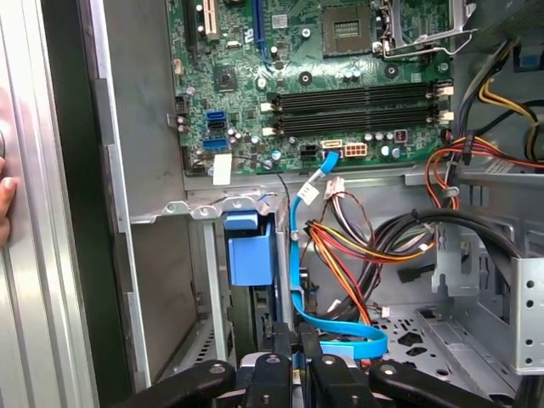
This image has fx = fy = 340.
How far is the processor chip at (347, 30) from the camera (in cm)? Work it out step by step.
Real span ≈ 4.1 cm
Endpoints: (322, 32), (370, 30)
Apparent span = √((370 − 322)² + (32 − 30)²) = 48 px
Depth = focal length × real span / apparent span = 340 × 4.1 / 48 = 29.0 cm
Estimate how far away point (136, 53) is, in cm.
24.8
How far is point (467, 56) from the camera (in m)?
0.295
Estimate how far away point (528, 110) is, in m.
0.240
